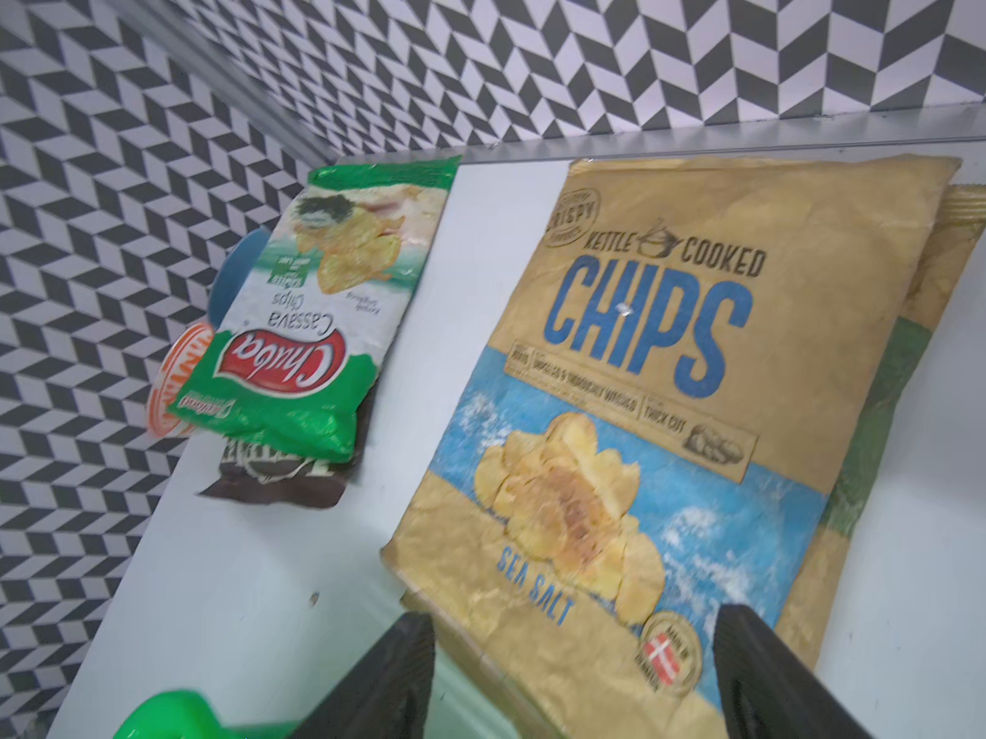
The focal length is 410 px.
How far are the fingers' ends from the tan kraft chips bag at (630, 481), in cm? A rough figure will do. 12 centimeters
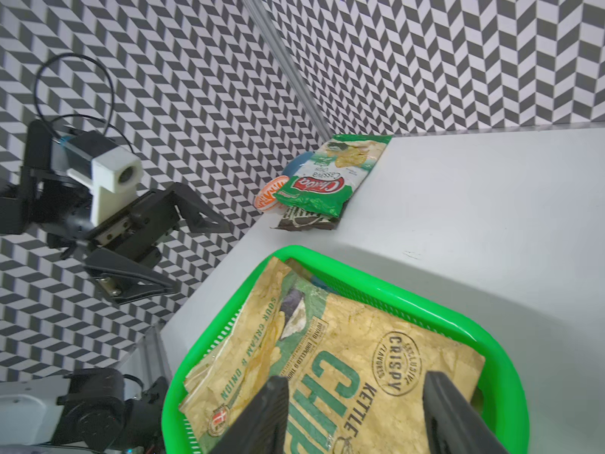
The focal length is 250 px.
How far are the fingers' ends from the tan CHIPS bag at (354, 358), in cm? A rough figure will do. 15 centimeters
